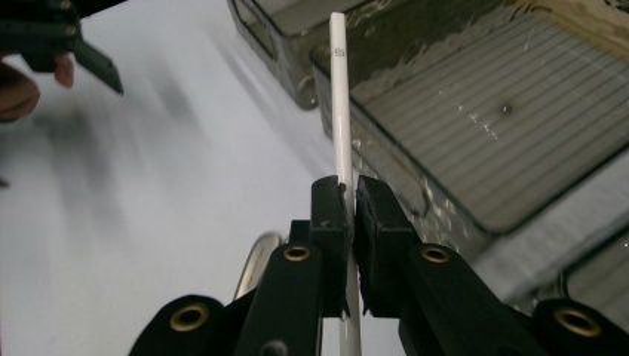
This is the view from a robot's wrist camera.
quick q: the spot at (309, 152) under 0.5 m from the cam? True or false?
=> true
quick q: the spot at (238, 86) under 0.44 m from the cam? True or false?
=> true
quick q: the spot at (266, 306) under 0.13 m from the cam? True or false?
=> true
quick q: the spot at (36, 57) under 0.4 m from the cam? True or false?
=> true
quick q: the spot at (183, 15) under 0.3 m from the cam? True or false?
=> false
